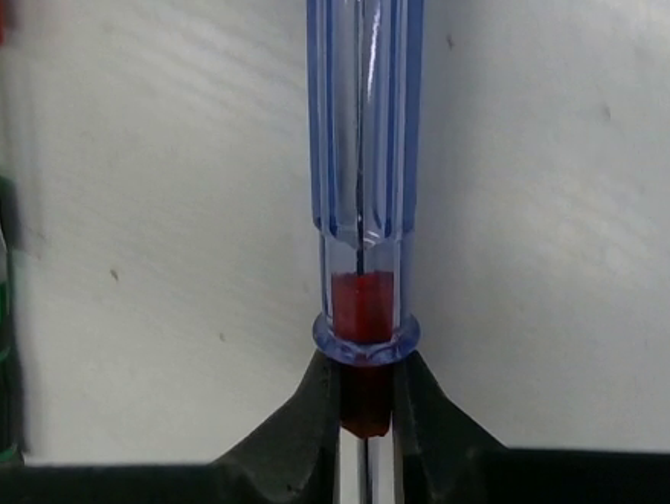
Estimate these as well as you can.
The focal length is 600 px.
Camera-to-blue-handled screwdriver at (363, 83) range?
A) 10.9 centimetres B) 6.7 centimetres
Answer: A)
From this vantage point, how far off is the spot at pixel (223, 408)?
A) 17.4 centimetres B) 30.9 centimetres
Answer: A)
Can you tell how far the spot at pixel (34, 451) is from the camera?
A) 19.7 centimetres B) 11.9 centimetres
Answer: A)
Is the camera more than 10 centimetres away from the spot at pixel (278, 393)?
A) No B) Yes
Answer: B)
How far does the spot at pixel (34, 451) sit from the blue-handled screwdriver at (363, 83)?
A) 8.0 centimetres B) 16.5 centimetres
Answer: B)
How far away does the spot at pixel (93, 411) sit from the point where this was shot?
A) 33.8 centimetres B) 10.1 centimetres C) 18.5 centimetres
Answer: C)
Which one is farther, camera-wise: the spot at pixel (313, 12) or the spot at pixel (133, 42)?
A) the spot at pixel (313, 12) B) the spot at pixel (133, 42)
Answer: B)
